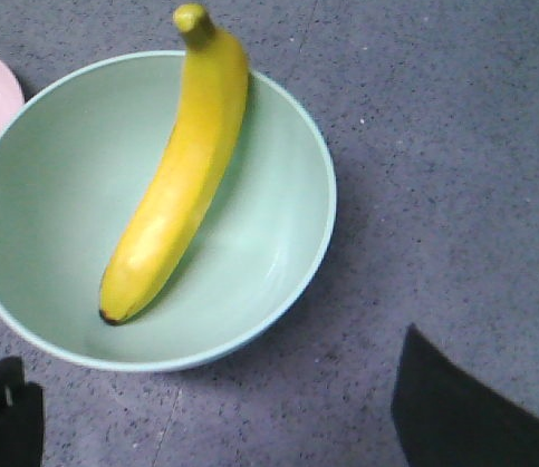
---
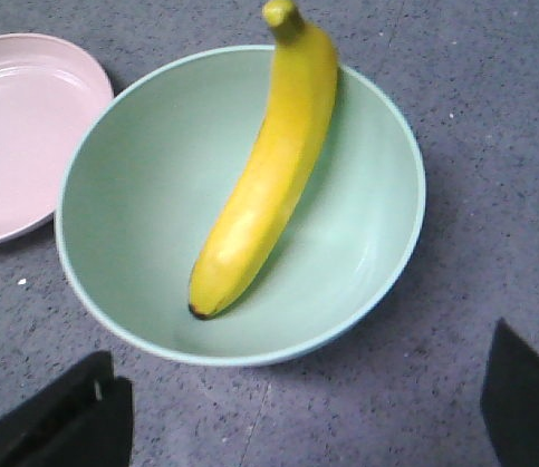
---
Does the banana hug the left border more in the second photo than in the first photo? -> no
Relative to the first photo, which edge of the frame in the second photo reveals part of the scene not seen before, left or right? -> left
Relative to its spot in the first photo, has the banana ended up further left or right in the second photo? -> right
